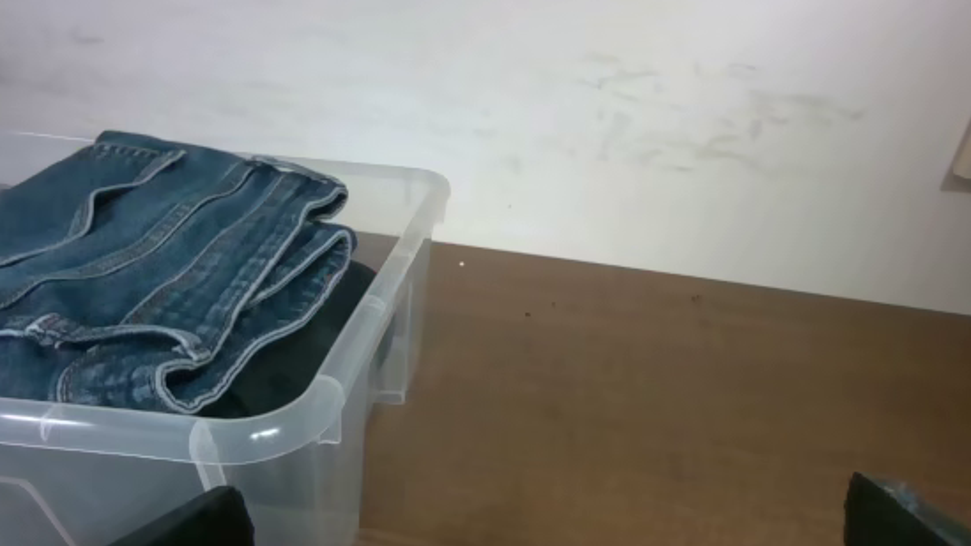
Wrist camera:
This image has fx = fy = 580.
How big is the gap between the gripper tips and the blue garment located at column 172, row 255?
A) 43.5 cm B) 15.4 cm C) 25.9 cm D) 73.0 cm
C)
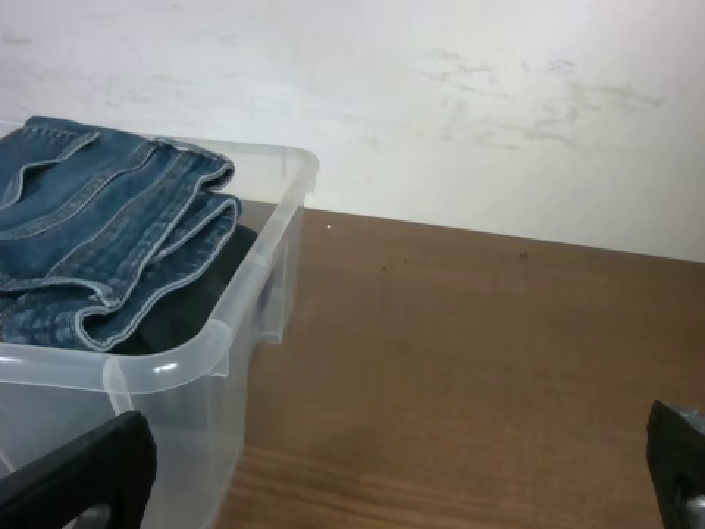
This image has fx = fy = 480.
How big is the gap between the gripper tips and the container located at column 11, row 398?
A) 4.0 cm B) 16.9 cm C) 10.4 cm D) 6.5 cm
B)
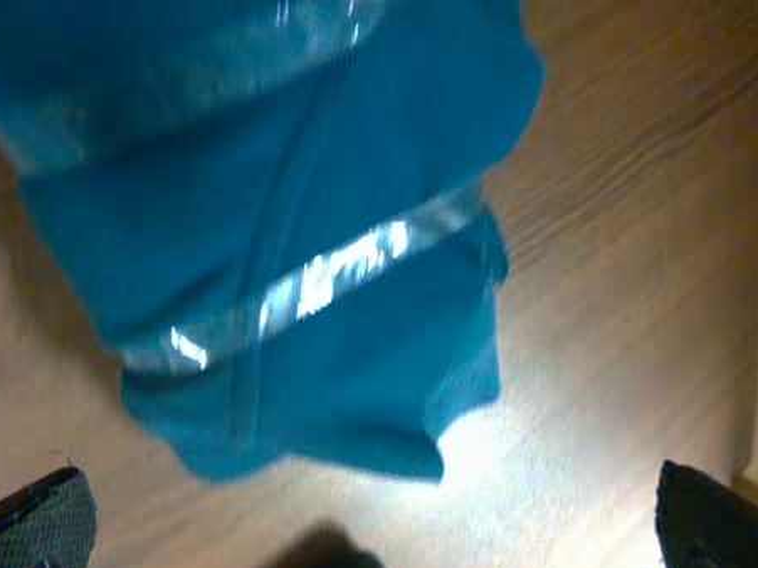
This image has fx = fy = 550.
How big is the gap between the gripper tips and the teal garment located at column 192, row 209?
A) 1.7 cm B) 3.5 cm C) 0.8 cm D) 7.1 cm
D)
